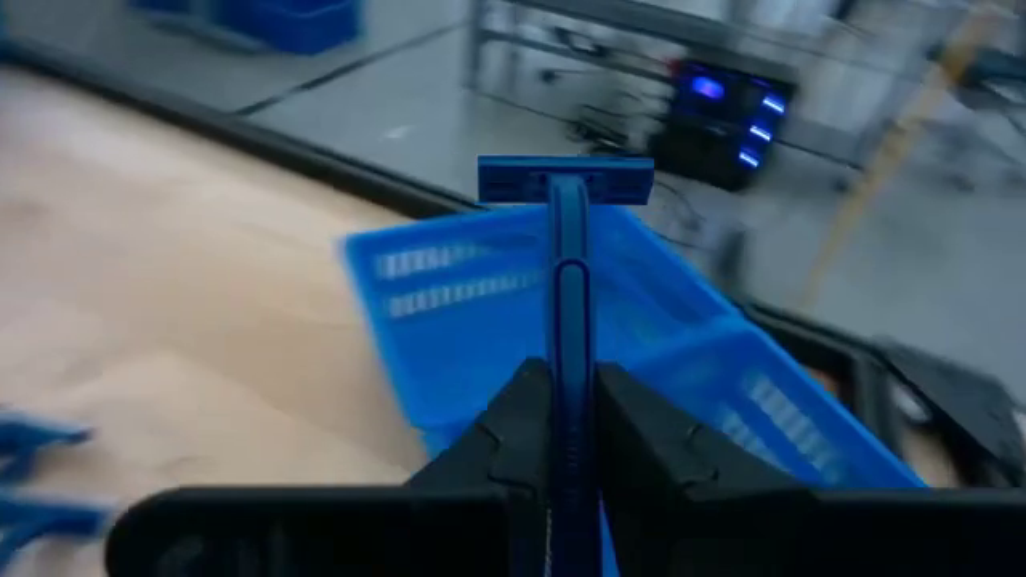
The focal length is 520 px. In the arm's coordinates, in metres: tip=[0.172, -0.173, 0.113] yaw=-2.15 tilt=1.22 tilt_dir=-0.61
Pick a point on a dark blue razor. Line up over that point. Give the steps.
Dark blue razor: at (558, 273)
Spot straight below the gripper: (566, 380)
Error right in the picture ≈ -0.004 m
Error up in the picture ≈ 0.012 m
Picture right, in the arm's axes = (cos(yaw), sin(yaw)) = (cos(-2.15), sin(-2.15)) = (-0.547, -0.837)
Picture up, in the arm's axes = (-sin(yaw), cos(yaw)) = (0.837, -0.547)
Move = error right × picture right + error up × picture up = -0.004 × (-0.547, -0.837) + 0.012 × (0.837, -0.547) = (0.012, -0.003) m
New position = tip + move = (0.172, -0.173) + (0.012, -0.003) = (0.184, -0.176) m
Distance to move = √(0.012² + (-0.003)²) = 0.012 m
Already lined up (within 0.02 m)? 0.012 < 0.02, so yes
